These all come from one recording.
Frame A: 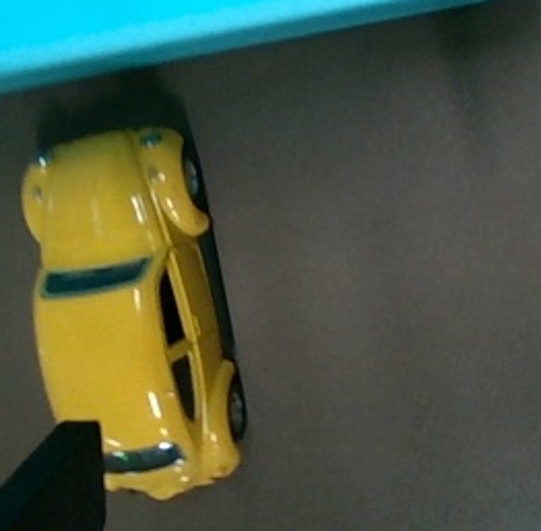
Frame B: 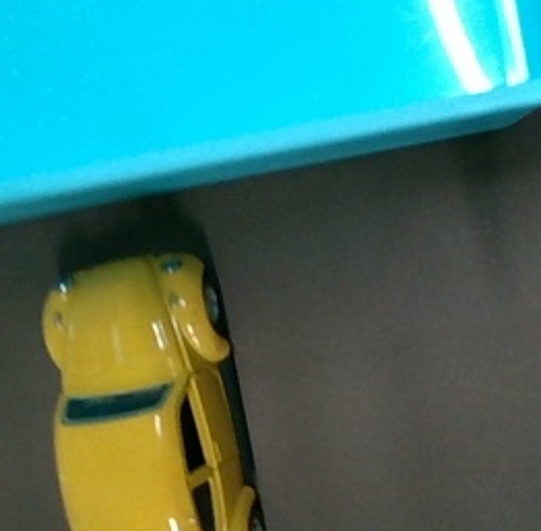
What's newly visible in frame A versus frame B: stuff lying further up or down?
Down.
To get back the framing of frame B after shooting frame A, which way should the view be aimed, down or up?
Up.
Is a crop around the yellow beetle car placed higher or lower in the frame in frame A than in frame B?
Higher.
